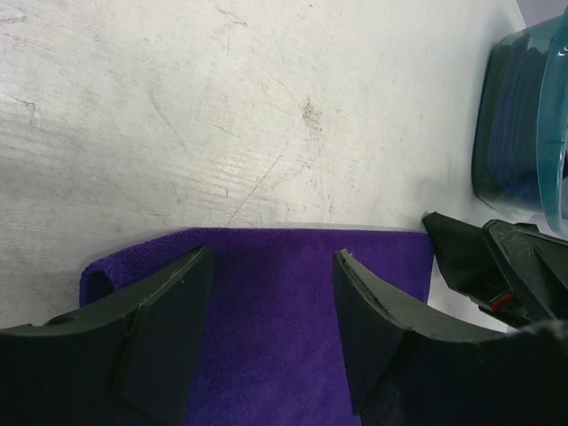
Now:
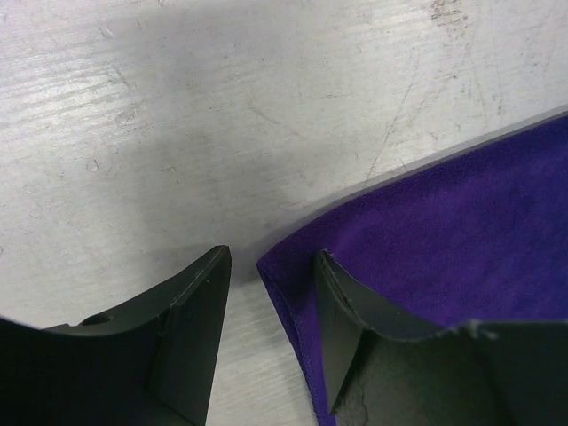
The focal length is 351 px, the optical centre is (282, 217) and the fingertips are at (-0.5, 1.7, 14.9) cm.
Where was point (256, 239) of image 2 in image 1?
[96, 241]
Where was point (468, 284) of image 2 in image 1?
[289, 363]
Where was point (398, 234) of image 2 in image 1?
[242, 285]
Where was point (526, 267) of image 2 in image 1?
[332, 359]
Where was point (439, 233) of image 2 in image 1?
[277, 298]
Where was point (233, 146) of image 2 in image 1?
[116, 122]
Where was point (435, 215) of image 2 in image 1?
[276, 275]
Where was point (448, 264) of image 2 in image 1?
[278, 335]
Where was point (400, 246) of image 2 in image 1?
[243, 299]
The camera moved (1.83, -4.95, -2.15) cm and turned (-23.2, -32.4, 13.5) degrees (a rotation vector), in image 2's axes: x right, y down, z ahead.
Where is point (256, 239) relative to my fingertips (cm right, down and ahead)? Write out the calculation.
In image 1: (96, 241)
Lens distortion: small
Without the rotation = (96, 241) rotated by (23.2, 32.4, -13.5) degrees = (301, 115)
Disparity in y = 115 − 239 = -124 px
Pixels from centre = 115 − 217 = -102 px
Depth = (focal length × move down − pixels from centre × move ahead) ÷ disparity = (351 × (-4.95) − (-102) × (-2.15)) ÷ (-124) = (-1737.45 − 219.3) ÷ (-124) = -1956.75 ÷ (-124) = 15.8 cm
Right of the camera = (x − centre x) × depth ÷ focal length = (256 − 282) × 15.8 ÷ 351 = -1.2 cm
Down from the camera = (y − centre y) × depth ÷ focal length = (239 − 217) × 15.8 ÷ 351 = 1.0 cm
From the fingertips = (right, down, depth) − fingertips = (-1.2, 1.0, 15.8) − (-0.5, 1.7, 14.9) = (-0.7, -0.7, 0.9) cm
Would the fingertips close on that exact spot? maybe
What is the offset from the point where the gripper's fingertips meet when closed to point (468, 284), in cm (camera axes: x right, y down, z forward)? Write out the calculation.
In image 1: (289, 363)
Lens distortion: small
Without the rotation = (289, 363) rotated by (23.2, 32.4, -13.5) degrees = (529, 192)
Disparity in y = 192 − 284 = -92 px
Pixels from centre = 192 − 217 = -25 px
Depth = (focal length × move down − pixels from centre × move ahead) ÷ disparity = (351 × (-4.95) − (-25) × (-2.15)) ÷ (-92) = (-1737.45 − 53.75) ÷ (-92) = -1791.2 ÷ (-92) = 19.5 cm
Right of the camera ≈ 10.5 cm
Down from the camera ≈ 3.8 cm
From the fingertips = (right, down, depth) − fingertips = (10.5, 3.8, 19.5) − (-0.5, 1.7, 14.9) = (11.0, 2.1, 4.6) cm
Would the fingertips close on that exact spot? no
